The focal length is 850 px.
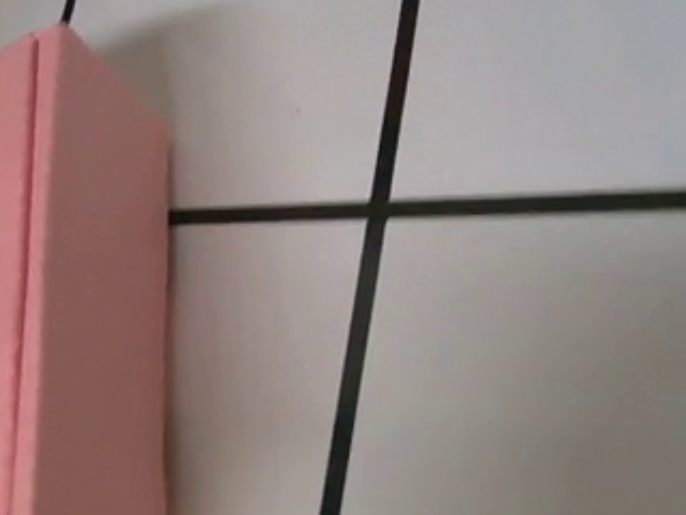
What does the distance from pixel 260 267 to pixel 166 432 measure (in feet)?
0.124

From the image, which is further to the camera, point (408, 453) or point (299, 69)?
point (299, 69)

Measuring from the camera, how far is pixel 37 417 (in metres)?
0.123

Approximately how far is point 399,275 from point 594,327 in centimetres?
3.4

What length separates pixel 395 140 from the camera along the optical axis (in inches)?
6.54

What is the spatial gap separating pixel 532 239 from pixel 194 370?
0.068 meters

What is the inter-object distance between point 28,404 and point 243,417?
4.5 centimetres

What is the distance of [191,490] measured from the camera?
0.156 metres

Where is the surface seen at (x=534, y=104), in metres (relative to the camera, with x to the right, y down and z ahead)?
(0.033, -0.027, 0.157)

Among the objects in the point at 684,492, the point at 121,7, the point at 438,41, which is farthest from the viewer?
the point at 121,7

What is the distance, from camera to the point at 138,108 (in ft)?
0.579

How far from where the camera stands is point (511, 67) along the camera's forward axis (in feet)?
0.531

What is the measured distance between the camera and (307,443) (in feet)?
0.493

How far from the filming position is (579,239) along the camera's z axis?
145mm

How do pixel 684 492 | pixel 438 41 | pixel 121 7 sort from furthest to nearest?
pixel 121 7 → pixel 438 41 → pixel 684 492

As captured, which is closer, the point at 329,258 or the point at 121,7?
the point at 329,258

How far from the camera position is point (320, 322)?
0.158m

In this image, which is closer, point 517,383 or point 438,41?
point 517,383

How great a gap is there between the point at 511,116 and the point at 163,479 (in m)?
0.091

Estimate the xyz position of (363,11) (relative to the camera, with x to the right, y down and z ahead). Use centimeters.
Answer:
(0.4, -5.1, 18.1)

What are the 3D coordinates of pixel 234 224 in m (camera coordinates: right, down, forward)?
(-0.023, -0.007, 0.175)

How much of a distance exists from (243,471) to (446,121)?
7.5cm

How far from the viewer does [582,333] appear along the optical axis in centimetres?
13.9
